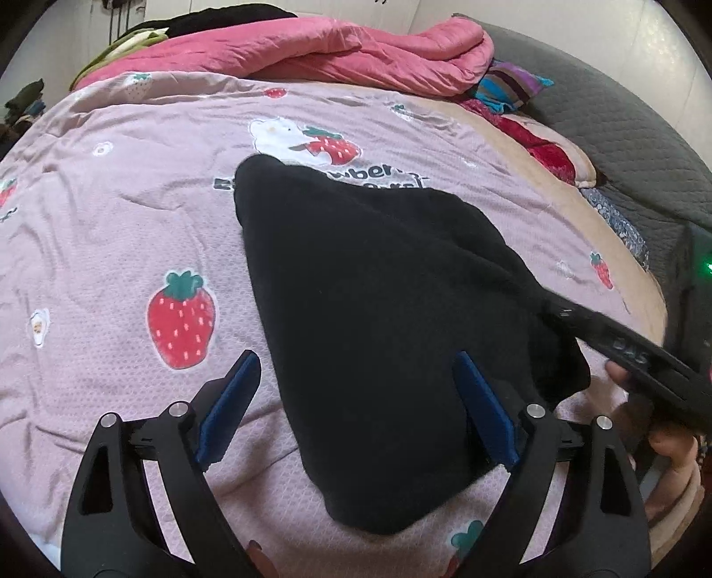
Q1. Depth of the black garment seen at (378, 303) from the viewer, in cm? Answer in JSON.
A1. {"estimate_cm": 14.4}

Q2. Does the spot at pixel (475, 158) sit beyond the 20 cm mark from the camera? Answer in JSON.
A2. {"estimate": true}

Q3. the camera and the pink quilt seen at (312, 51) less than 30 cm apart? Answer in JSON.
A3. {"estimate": false}

